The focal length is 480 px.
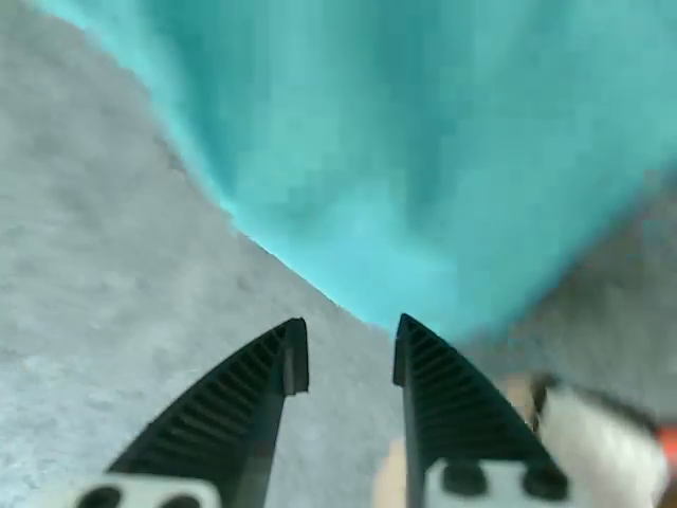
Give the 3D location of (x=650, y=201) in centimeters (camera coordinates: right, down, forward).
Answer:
(11.1, -1.9, 16.9)

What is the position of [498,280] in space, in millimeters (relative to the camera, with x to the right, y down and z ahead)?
(61, 10, 181)

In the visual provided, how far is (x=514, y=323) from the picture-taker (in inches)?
7.40

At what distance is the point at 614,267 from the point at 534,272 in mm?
30

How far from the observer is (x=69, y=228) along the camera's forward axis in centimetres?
17.0

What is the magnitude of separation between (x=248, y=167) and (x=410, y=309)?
81 millimetres

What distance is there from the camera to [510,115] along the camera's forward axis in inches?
6.19

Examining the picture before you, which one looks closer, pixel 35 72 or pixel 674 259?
pixel 35 72

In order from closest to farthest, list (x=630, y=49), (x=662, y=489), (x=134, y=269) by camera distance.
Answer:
(x=630, y=49), (x=134, y=269), (x=662, y=489)

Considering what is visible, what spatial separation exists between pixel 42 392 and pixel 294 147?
147mm

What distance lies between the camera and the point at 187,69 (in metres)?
0.15

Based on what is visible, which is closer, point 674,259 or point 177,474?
point 177,474

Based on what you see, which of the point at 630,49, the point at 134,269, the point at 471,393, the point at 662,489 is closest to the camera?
the point at 471,393

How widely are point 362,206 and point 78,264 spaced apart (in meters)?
0.11

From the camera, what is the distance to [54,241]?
17.2 centimetres

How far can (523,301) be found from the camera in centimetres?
18.4

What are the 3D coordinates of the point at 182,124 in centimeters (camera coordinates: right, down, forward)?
(-5.1, -4.3, 15.7)

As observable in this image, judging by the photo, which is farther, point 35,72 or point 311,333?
point 311,333

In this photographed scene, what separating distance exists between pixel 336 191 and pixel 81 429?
152 mm

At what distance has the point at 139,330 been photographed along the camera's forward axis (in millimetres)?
187

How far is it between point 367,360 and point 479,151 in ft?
0.30

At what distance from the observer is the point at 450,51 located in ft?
0.49

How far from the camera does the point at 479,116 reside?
0.16m
